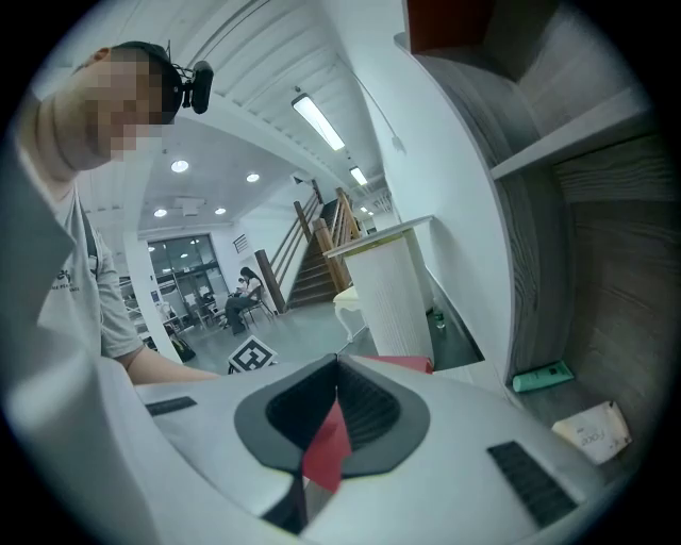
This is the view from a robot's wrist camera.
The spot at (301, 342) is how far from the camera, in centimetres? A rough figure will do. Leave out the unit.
158

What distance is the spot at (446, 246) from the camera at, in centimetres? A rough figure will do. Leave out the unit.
83

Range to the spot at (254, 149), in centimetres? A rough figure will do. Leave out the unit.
372

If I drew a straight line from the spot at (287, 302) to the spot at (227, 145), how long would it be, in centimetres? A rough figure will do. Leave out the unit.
437

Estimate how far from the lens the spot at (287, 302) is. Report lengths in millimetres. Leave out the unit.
3010

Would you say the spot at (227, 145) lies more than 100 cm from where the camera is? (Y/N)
Y

